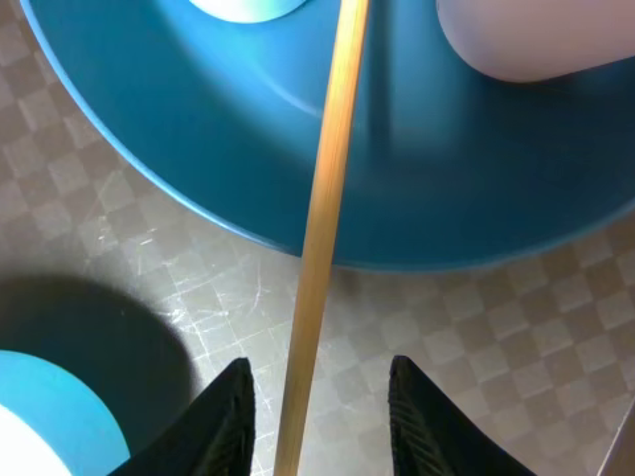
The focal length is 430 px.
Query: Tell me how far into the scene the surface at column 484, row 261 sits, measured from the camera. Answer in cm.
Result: Its depth is about 10 centimetres.
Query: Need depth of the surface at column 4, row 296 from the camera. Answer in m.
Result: I'd estimate 0.16 metres.
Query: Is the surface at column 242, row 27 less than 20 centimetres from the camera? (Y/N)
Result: Y
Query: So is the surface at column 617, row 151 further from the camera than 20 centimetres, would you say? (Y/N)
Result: N
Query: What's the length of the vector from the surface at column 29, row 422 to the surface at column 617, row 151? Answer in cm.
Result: It's about 18 centimetres.
